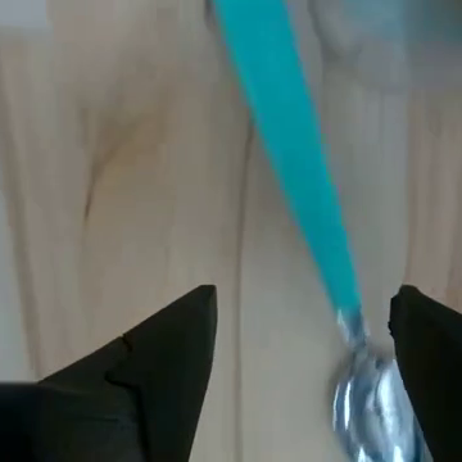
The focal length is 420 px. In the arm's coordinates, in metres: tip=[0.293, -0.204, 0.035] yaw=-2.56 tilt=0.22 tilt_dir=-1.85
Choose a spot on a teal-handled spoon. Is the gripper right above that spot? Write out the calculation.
Teal-handled spoon: pixel (298, 193)
Going straight down, the gripper lands at: (274, 262)
Error right in the picture ~ 0.007 m
Error up in the picture ~ 0.025 m
Picture right, in the arm's axes = (cos(yaw), sin(yaw)) = (cos(-2.56), sin(-2.56)) = (-0.836, -0.549)
Picture up, in the arm's axes = (-sin(yaw), cos(yaw)) = (0.549, -0.836)
Move = error right * picture right + error up * picture up = 0.007 * (-0.836, -0.549) + 0.025 * (0.549, -0.836) = (0.008, -0.025) m
Target = tip + move = (0.293, -0.204) + (0.008, -0.025) = (0.301, -0.229) m
Distance to move = sqrt(0.008**2 + (-0.025)**2) = 0.026 m
Lined up (within 0.02 m)? 0.026 >= 0.02, so no
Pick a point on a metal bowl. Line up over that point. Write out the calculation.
Metal bowl: pixel (368, 398)
Going straight down, the gripper lands at: (274, 262)
Error right in the picture ~ 0.032 m
Error up in the picture ~ -0.049 m
Picture right, in the arm's axes = (cos(yaw), sin(yaw)) = (cos(-2.56), sin(-2.56)) = (-0.836, -0.549)
Picture up, in the arm's axes = (-sin(yaw), cos(yaw)) = (0.549, -0.836)
Move = error right * picture right + error up * picture up = 0.032 * (-0.836, -0.549) + (-0.049) * (0.549, -0.836) = (-0.054, 0.023) m
Target = tip + move = (0.293, -0.204) + (-0.054, 0.023) = (0.239, -0.181) m
Distance to move = sqrt((-0.054)**2 + 0.023**2) = 0.059 m
Lined up before the move (within 0.02 m)? 0.059 >= 0.02, so no
